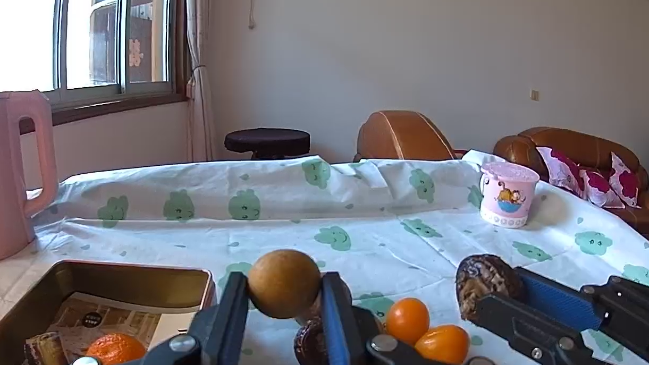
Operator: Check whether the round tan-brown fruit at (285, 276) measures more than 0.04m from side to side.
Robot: no
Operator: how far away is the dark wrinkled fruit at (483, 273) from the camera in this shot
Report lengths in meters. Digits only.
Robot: 0.129
